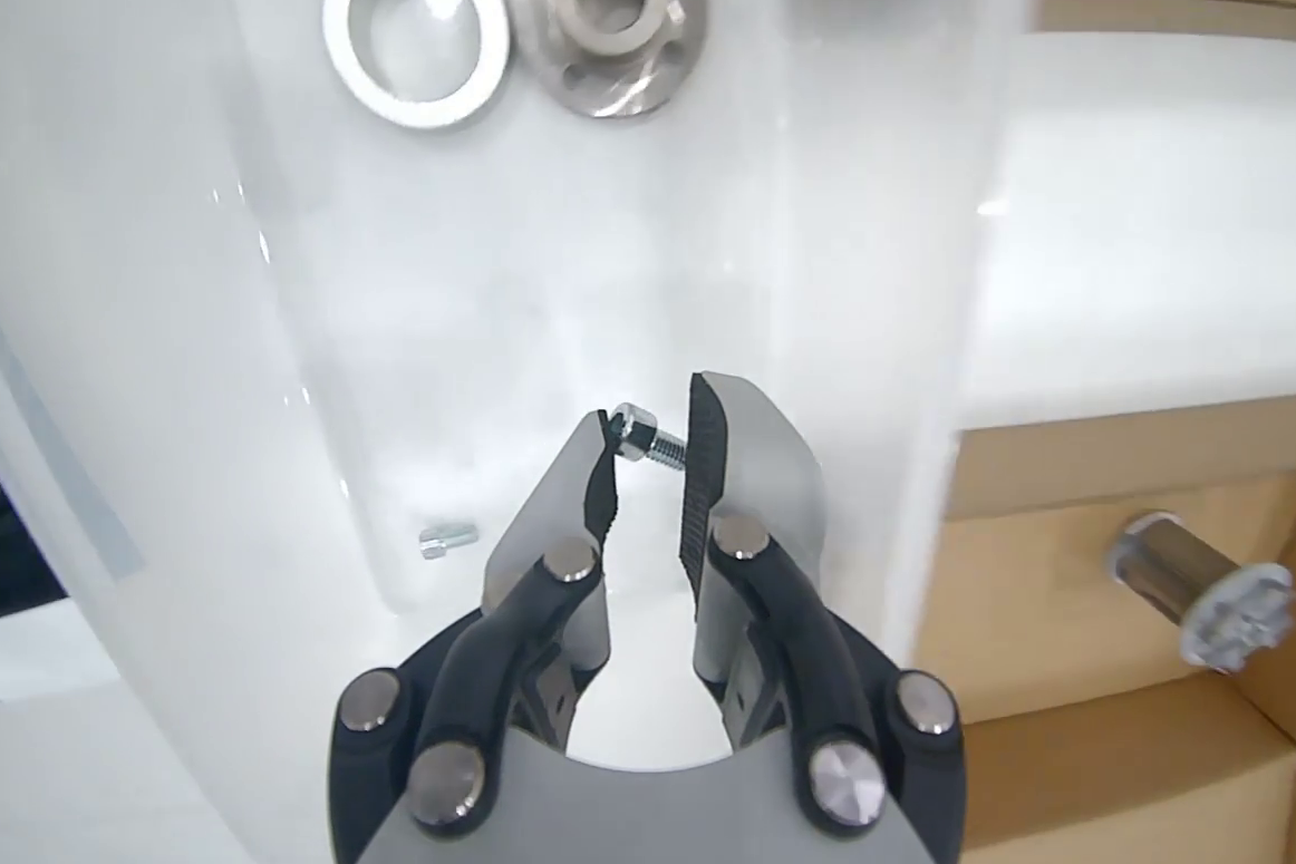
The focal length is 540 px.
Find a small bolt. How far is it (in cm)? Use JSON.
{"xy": [443, 536], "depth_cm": 22.8}
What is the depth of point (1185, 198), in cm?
20.4
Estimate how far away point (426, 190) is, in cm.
17.4
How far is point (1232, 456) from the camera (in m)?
0.199
